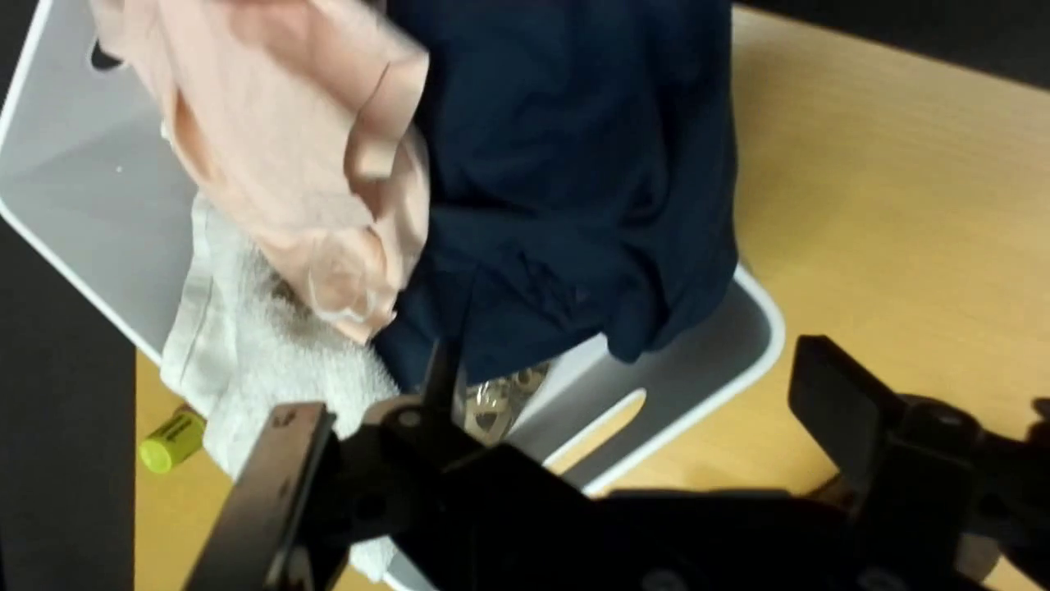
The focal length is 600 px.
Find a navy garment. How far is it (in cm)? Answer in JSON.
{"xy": [574, 117], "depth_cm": 23.7}
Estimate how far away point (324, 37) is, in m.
0.229
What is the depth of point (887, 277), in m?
0.396
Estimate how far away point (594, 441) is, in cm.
41.6
